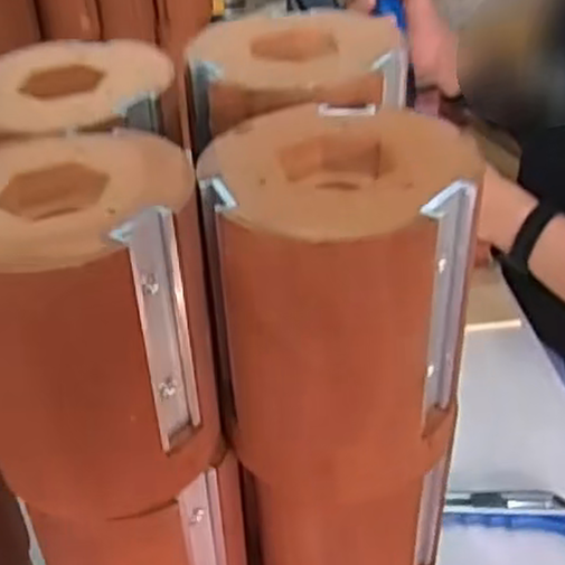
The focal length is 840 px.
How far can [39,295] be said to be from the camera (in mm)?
212

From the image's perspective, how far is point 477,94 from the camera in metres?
1.048

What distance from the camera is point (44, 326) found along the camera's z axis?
0.715 ft

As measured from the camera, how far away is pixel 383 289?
21.8cm

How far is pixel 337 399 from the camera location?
0.245 meters

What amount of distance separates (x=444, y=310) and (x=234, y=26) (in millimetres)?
137

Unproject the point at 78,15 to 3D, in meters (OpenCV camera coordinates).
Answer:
(-0.274, -0.355, 1.132)

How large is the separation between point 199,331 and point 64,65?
126 millimetres

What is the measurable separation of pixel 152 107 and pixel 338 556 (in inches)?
6.76

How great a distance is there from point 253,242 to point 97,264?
0.132ft

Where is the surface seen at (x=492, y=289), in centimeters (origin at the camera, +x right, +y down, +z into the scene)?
(23.2, 0.9, 96.0)

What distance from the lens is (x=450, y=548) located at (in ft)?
2.355

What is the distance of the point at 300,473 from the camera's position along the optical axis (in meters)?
0.266

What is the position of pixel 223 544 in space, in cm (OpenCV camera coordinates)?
(-2.2, 9.7, 30.5)

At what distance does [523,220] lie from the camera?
84.0 cm

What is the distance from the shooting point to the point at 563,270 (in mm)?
816
